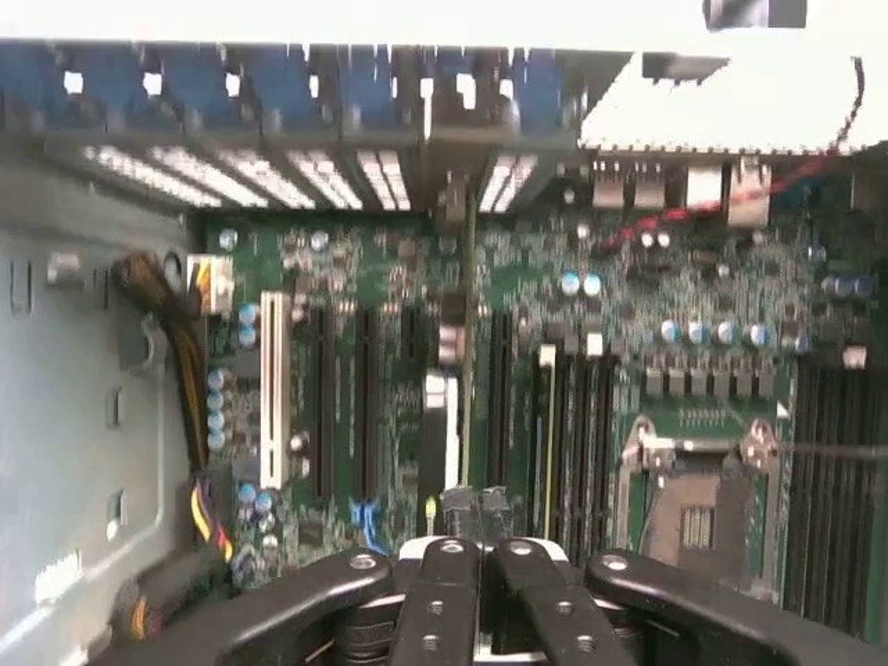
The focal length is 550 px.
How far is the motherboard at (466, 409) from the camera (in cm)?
25.3
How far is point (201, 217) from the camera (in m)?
0.248
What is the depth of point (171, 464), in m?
0.236
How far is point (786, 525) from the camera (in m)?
0.255
